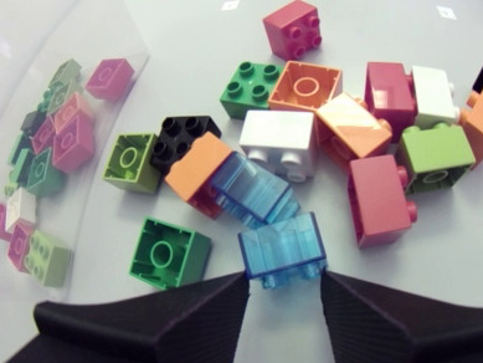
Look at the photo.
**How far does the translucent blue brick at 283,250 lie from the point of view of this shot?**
Depth: 10.6 cm.

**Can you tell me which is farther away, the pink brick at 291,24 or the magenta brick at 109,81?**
The farther one is the magenta brick.

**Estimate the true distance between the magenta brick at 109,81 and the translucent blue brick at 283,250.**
18.4 cm

